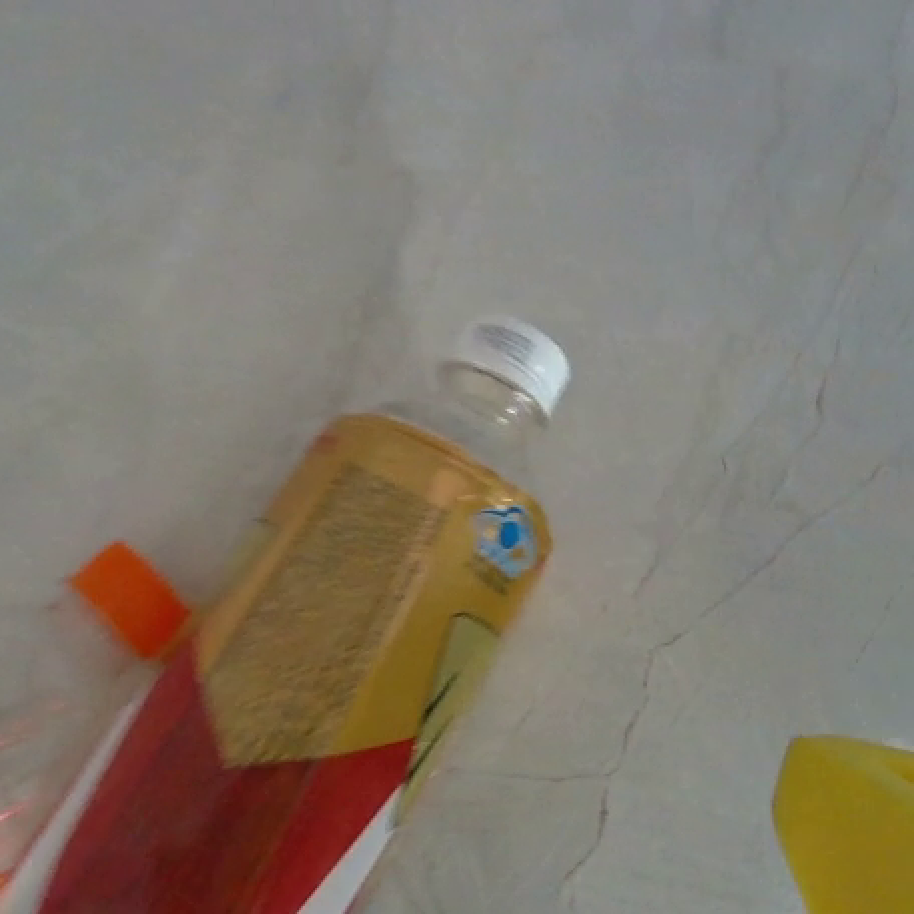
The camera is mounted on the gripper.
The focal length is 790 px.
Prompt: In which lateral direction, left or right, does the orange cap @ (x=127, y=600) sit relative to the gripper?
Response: Left.

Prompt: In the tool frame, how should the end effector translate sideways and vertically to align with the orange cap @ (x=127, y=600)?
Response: Left 0.061 m and down 0.039 m.

